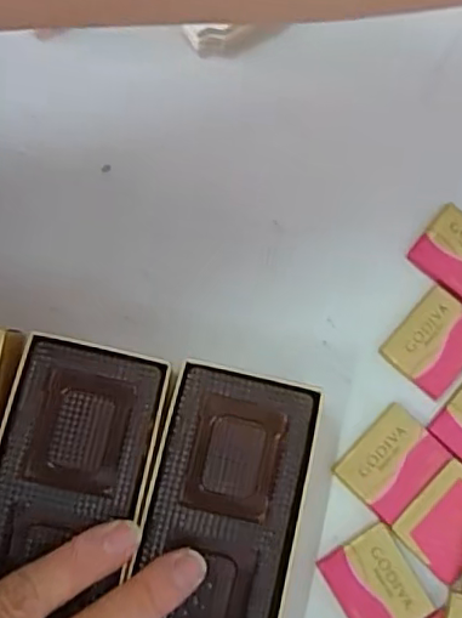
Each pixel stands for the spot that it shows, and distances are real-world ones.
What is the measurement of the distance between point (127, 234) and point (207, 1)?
0.419 feet

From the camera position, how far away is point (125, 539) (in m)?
0.240

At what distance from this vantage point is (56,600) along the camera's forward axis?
231 mm

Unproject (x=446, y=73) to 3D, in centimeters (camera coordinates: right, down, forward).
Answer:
(10.2, -11.1, 32.8)

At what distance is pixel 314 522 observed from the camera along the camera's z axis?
283 millimetres

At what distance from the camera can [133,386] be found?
0.260m

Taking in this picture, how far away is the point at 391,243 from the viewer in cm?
30.7

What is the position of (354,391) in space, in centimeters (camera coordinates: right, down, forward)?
(5.2, 3.5, 29.3)

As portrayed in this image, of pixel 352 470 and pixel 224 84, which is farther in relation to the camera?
pixel 224 84

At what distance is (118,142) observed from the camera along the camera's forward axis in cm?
30.8

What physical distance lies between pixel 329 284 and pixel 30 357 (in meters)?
0.129

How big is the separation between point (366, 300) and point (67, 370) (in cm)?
13.1

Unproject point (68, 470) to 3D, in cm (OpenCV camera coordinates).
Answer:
(-6.0, 6.0, 25.6)

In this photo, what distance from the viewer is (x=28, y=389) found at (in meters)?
0.257

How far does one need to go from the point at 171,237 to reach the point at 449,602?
0.611ft

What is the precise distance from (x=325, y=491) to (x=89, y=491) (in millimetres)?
97

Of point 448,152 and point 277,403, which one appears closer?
point 277,403

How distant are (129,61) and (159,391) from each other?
0.154 m

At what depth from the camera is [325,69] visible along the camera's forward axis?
1.061 ft

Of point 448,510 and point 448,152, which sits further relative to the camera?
point 448,152

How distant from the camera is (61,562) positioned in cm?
23.6
